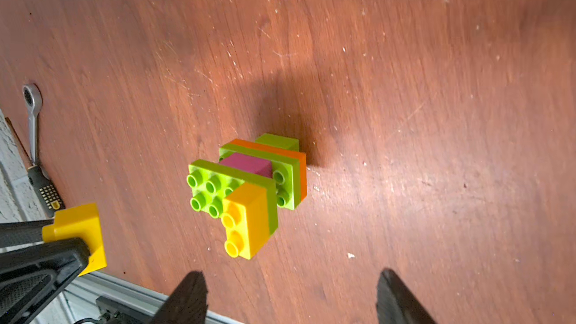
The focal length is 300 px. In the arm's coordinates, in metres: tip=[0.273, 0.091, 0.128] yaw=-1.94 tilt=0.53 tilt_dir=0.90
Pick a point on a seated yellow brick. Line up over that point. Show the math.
Seated yellow brick: pixel (243, 205)
Spot straight below the gripper: (385, 151)
Gap right in the picture ≈ -0.052 m
Gap up in the picture ≈ -0.009 m
Picture right, in the arm's axes = (cos(yaw), sin(yaw)) = (cos(-1.94), sin(-1.94)) = (-0.361, -0.933)
Picture up, in the arm's axes = (-sin(yaw), cos(yaw)) = (0.933, -0.361)
Move = gap right * picture right + gap up * picture up = -0.052 * (-0.361, -0.933) + (-0.009) * (0.933, -0.361) = (0.010, 0.052) m
Goal = tip + move = (0.273, 0.091) + (0.010, 0.052) = (0.283, 0.143) m
Length of the move = sqrt(0.010^2 + 0.052^2) = 0.053 m
Already lined up (within 0.02 m)? 0.053 >= 0.02, so no
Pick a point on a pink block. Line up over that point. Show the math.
Pink block: pixel (243, 162)
Spot straight below the gripper: (385, 151)
Gap right in the picture ≈ -0.079 m
Gap up in the picture ≈ -0.008 m
Picture right, in the arm's axes = (cos(yaw), sin(yaw)) = (cos(-1.94), sin(-1.94)) = (-0.361, -0.933)
Picture up, in the arm's axes = (-sin(yaw), cos(yaw)) = (0.933, -0.361)
Move = gap right * picture right + gap up * picture up = -0.079 * (-0.361, -0.933) + (-0.008) * (0.933, -0.361) = (0.021, 0.077) m
Goal = tip + move = (0.273, 0.091) + (0.021, 0.077) = (0.294, 0.168) m
Length of the move = sqrt(0.021^2 + 0.077^2) = 0.080 m
Already lined up (within 0.02 m)? 0.080 >= 0.02, so no
